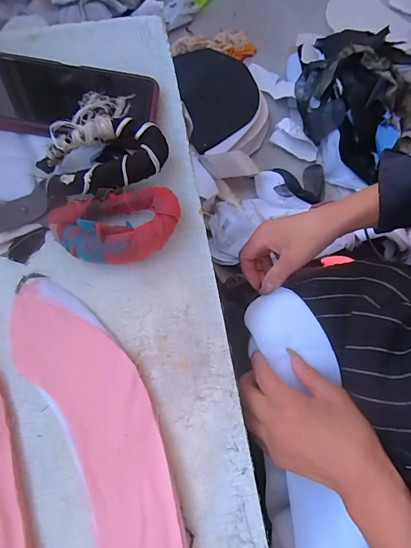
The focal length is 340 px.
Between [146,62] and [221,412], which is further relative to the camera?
[146,62]

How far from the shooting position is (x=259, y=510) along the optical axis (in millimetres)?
265

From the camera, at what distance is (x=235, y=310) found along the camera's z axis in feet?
2.223

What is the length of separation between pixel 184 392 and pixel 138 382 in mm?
39

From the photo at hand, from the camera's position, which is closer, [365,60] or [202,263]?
[202,263]

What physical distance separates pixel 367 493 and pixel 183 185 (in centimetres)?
29.3

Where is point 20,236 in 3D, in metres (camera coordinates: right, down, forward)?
(-0.165, -0.033, 0.305)

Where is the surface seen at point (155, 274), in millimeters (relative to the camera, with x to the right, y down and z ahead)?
(-45, 1, 305)

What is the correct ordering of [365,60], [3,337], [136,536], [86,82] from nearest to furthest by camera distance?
[136,536], [3,337], [86,82], [365,60]

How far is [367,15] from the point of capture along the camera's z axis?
958 millimetres

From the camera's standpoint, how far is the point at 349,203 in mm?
342

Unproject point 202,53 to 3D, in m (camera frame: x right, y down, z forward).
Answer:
(-0.006, -0.514, 0.796)

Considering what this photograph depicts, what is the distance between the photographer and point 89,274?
0.995 feet

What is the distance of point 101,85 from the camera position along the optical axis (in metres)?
0.339

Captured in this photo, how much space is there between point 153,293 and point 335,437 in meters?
0.186

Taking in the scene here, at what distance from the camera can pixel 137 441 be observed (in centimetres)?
26.2

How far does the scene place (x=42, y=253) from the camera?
308 millimetres

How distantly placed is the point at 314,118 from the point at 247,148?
0.163 m

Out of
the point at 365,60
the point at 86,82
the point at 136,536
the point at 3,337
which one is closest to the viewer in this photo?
the point at 136,536

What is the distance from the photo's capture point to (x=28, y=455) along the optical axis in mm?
268

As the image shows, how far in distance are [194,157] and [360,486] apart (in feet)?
2.214

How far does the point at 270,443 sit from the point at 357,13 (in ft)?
3.817
